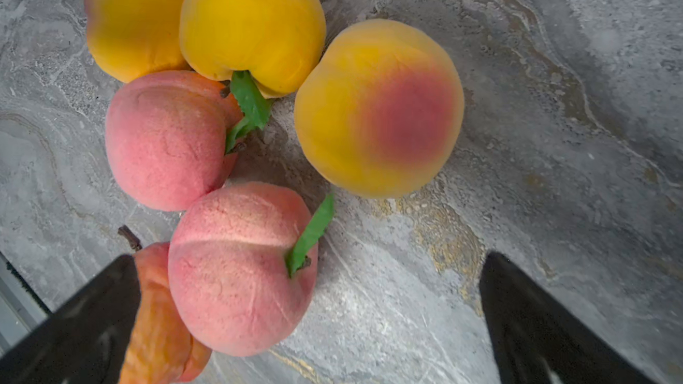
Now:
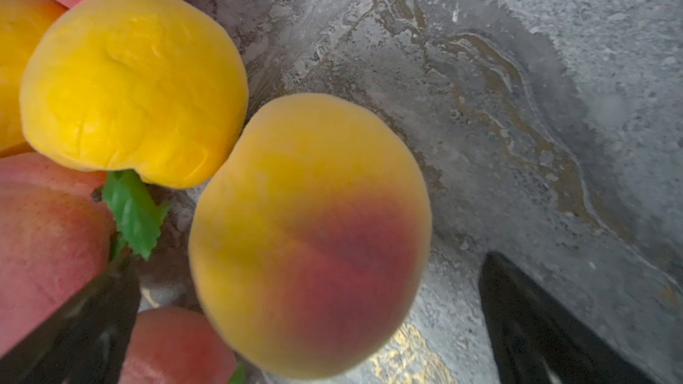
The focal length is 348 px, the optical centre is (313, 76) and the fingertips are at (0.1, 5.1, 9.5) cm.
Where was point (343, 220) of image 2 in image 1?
[406, 80]
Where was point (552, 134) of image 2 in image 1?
[561, 60]
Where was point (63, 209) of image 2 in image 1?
[199, 102]
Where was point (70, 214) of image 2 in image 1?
[203, 106]
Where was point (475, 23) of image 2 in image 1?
out of view
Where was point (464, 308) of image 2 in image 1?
[489, 191]
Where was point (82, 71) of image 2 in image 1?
out of view
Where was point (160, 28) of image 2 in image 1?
out of view
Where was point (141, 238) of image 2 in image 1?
[257, 116]
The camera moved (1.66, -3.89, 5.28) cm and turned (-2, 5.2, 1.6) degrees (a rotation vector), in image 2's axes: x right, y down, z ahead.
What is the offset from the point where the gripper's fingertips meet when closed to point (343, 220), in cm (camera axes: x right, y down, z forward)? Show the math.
In image 1: (406, 80)
Lens distortion: small
With the camera's turn undone = (406, 80) rotated by (2, -5.2, -1.6) degrees = (373, 66)
Parallax in y = 66 - 220 = -154 px
Pixels from centre = 66 - 76 = -10 px
Depth = (focal length * move down - pixels from centre * move ahead) / parallax = (348 * (-3.89) - (-10) * 5.28) / (-154) = (-1353.72 - (-52.8)) / (-154) = -1300.92 / (-154) = 8.4 cm
Right of the camera ~ 0.7 cm
Down from the camera ~ 3.3 cm
From the fingertips = (right, down, depth) - fingertips = (0.7, 3.3, 8.4) - (0.1, 5.1, 9.5) = (0.6, -1.8, -1.1) cm
Between the fingers? no
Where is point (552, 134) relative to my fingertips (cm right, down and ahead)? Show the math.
In image 1: (561, 60)
Lens distortion: small
With the camera's turn undone = (561, 60) rotated by (2, -5.2, -1.6) degrees = (516, 43)
Parallax in y = 43 - 134 = -91 px
Pixels from centre = 43 - 76 = -33 px
Depth = (focal length * move down - pixels from centre * move ahead) / parallax = (348 * (-3.89) - (-33) * 5.28) / (-91) = (-1353.72 - (-174.24)) / (-91) = -1179.48 / (-91) = 13.0 cm
Right of the camera ~ 9.0 cm
Down from the camera ~ 2.0 cm
From the fingertips = (right, down, depth) - fingertips = (9.0, 2.0, 13.0) - (0.1, 5.1, 9.5) = (8.9, -3.1, 3.5) cm
Between the fingers? no
